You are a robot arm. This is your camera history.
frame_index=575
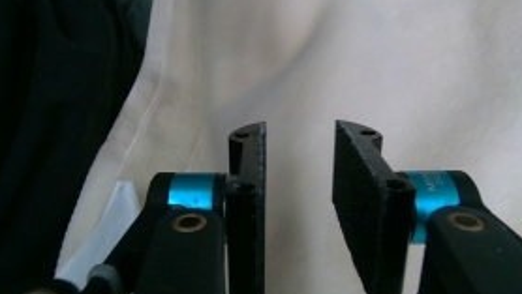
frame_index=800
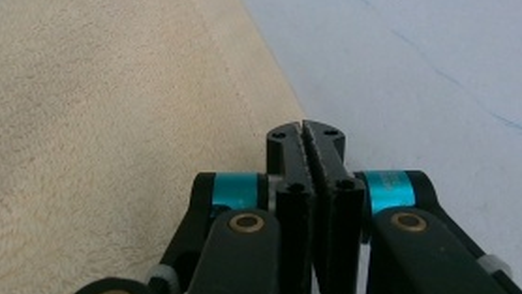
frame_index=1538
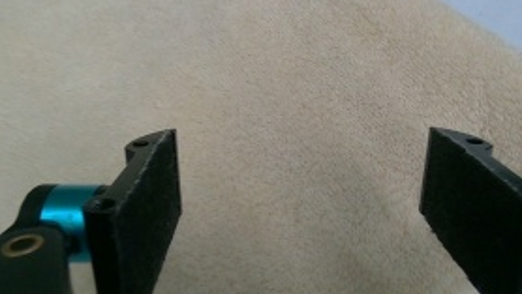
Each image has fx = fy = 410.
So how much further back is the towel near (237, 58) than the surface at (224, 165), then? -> Close to 2.3 centimeters.
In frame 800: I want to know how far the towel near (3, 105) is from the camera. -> 10.8 centimeters or so.
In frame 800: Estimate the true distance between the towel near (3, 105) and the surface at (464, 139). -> It's about 13.1 centimeters.
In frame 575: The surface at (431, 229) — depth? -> About 6.9 centimeters.
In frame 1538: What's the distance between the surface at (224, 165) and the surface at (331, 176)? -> Close to 3.9 centimeters.
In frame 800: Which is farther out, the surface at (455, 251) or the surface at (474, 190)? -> The surface at (474, 190) lies farther out.
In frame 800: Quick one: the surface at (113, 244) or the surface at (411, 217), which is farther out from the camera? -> The surface at (113, 244) is further away.
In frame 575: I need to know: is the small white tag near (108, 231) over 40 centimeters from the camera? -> No.
